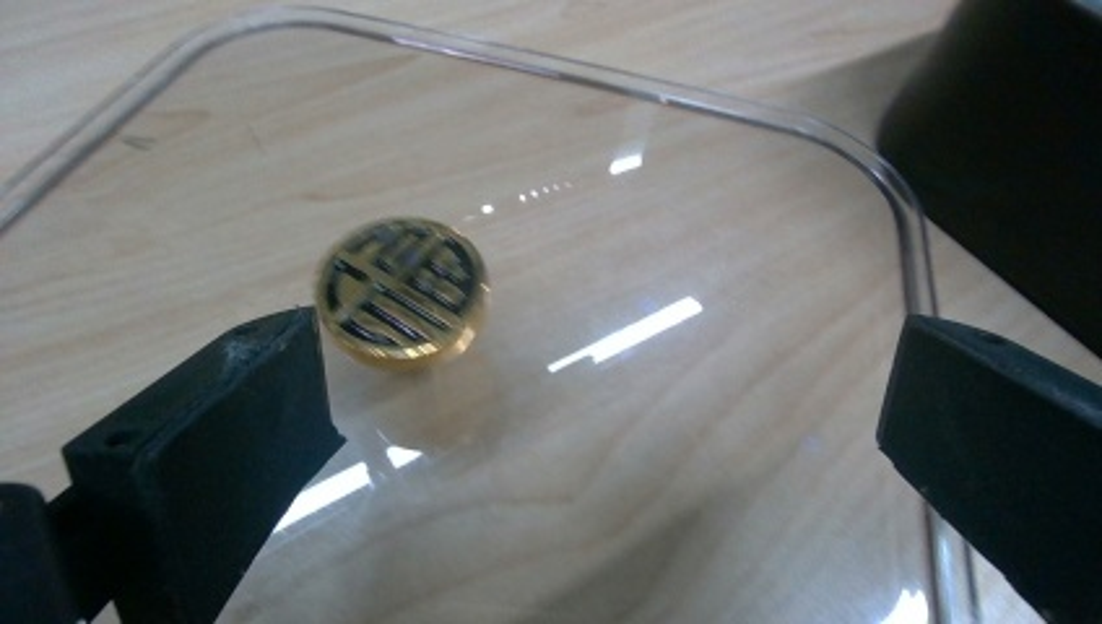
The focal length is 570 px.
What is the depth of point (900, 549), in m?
0.12
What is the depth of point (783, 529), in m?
0.12
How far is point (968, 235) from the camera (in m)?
0.17
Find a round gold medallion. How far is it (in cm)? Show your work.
Position in the image: (398, 295)
Opposite edges: (315, 293), (487, 293)
Size in pixels = 487 − 315 = 172 px
Physical size ≈ 3.2 cm
Depth = focal length × physical size ÷ size in pixels = 570 × 3.2 ÷ 172 = 10.6 cm
